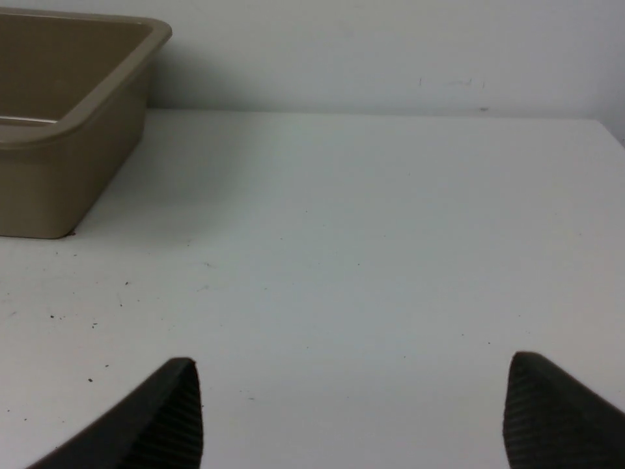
The spot at x=444, y=148 appears at a camera distance of 535 mm.
The range from the camera to the spot at x=360, y=135 is 552 mm.
Of the spot at x=20, y=387 and the spot at x=237, y=126, the more distant from the viewpoint is the spot at x=237, y=126.
Between the spot at x=384, y=256 and the spot at x=402, y=361, the one lying at greater depth is the spot at x=384, y=256.
